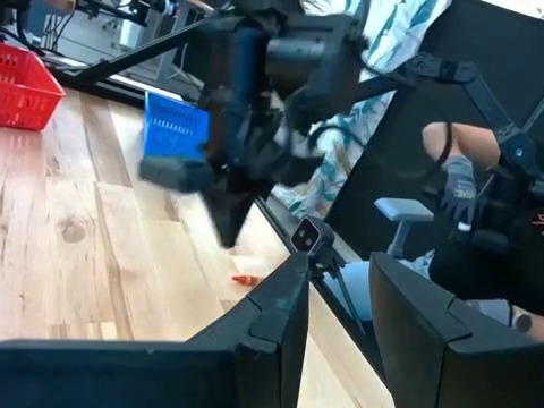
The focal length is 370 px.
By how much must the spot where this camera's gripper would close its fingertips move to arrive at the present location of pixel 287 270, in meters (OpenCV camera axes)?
(-0.018, -0.004, -0.019)

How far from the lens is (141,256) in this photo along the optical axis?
1.210 feet

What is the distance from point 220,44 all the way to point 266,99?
59 millimetres

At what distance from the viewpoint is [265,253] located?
1.535 feet

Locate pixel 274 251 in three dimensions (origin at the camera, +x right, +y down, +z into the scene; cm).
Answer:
(0.5, 6.1, 48.2)

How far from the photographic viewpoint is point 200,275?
379 millimetres

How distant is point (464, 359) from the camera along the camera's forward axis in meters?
0.05

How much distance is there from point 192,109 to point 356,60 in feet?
1.29

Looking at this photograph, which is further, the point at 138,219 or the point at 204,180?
the point at 138,219

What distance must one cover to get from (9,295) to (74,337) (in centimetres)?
5.6

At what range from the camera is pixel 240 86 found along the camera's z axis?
0.32m

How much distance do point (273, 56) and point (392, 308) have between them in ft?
0.87

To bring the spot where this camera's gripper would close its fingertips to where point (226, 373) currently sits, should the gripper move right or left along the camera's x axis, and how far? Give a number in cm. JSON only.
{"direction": "left", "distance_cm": 2.6}

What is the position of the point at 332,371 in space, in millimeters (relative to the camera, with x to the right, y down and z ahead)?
(57, 156, 337)

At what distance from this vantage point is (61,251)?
1.094 ft

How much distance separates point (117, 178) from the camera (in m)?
0.47

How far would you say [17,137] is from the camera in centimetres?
45.7

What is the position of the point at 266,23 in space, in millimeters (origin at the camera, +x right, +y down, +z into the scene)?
(-3, -149, 305)

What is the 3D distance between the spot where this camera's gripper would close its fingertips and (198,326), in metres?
0.24

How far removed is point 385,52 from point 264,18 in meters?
2.03

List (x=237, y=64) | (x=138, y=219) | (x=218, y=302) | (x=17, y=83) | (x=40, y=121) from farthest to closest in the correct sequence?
(x=17, y=83) > (x=40, y=121) > (x=138, y=219) > (x=218, y=302) > (x=237, y=64)

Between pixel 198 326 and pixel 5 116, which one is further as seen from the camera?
pixel 5 116

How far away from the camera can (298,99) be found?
298mm

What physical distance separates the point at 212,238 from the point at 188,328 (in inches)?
5.83

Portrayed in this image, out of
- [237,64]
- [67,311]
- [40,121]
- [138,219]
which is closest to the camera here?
[67,311]

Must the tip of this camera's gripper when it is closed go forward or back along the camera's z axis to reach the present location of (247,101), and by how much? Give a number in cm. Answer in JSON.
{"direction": "forward", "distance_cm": 21.7}

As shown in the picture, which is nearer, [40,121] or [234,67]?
[234,67]
